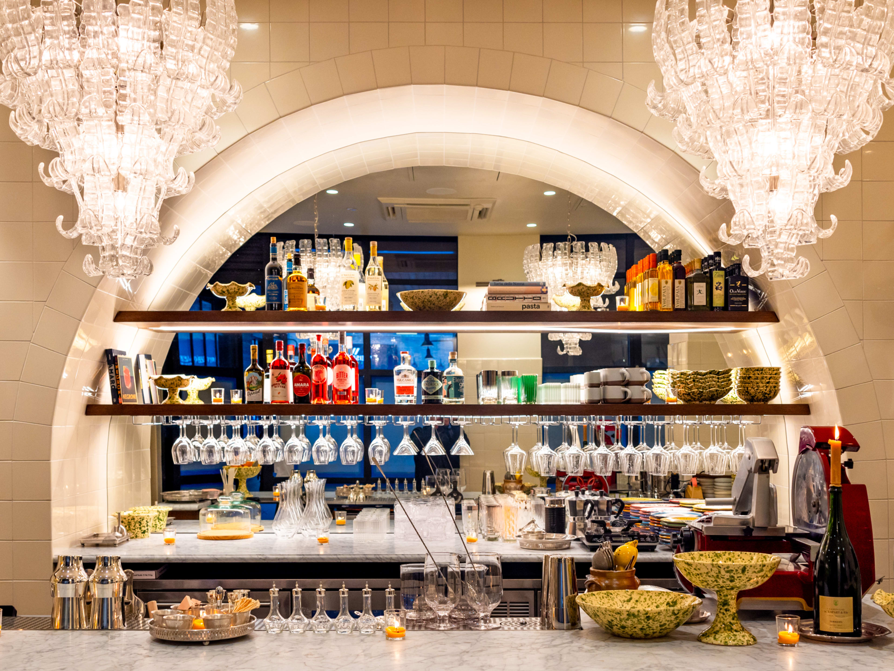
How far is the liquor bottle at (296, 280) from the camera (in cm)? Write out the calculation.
Endpoints: (296, 251), (296, 310)
True span ≈ 30.3 cm
Span in the image = 310 − 251 = 59 px
Focal length ≈ 790 px
Depth = focal length × true span ÷ span in the image = 790 × 30.3 ÷ 59 = 405.7 cm
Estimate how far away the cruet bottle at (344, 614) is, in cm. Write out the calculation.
Endpoints: (343, 583), (343, 634)
True span ≈ 15.6 cm
Span in the image = 634 − 583 = 51 px
Depth = focal length × true span ÷ span in the image = 790 × 15.6 ÷ 51 = 241.6 cm
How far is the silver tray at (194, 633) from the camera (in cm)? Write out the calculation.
Endpoints: (150, 634), (254, 628)
True span ≈ 29.3 cm
Span in the image = √((254 − 150)² + (634 − 628)²) = 104 px
Depth = focal length × true span ÷ span in the image = 790 × 29.3 ÷ 104 = 222.6 cm
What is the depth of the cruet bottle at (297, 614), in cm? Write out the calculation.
Endpoints: (295, 585), (306, 630)
True span ≈ 14.7 cm
Span in the image = √((306 − 295)² + (630 − 585)²) = 46 px
Depth = focal length × true span ÷ span in the image = 790 × 14.7 ÷ 46 = 252.5 cm
